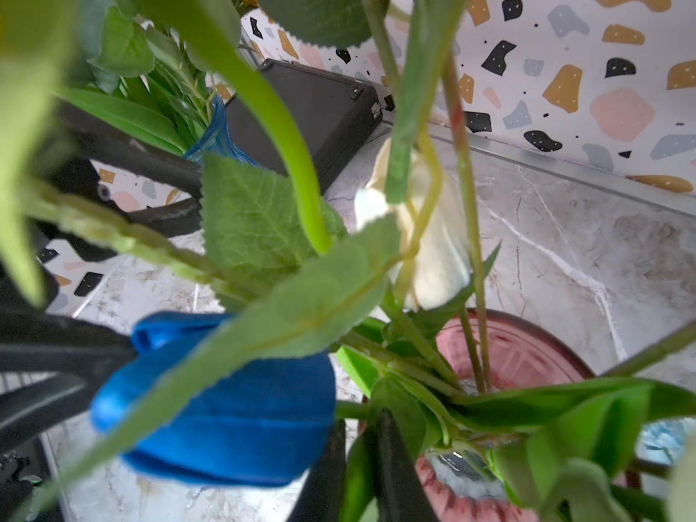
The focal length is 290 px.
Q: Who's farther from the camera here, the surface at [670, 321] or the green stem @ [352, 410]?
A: The surface at [670, 321]
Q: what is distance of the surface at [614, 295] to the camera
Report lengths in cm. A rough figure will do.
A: Roughly 29 cm
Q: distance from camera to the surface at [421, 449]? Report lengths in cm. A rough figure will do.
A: Roughly 11 cm
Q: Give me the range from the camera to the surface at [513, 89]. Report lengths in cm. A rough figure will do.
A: Roughly 36 cm
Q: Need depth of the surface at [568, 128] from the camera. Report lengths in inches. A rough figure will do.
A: Roughly 14 in
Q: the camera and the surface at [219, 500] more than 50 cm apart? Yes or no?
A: No
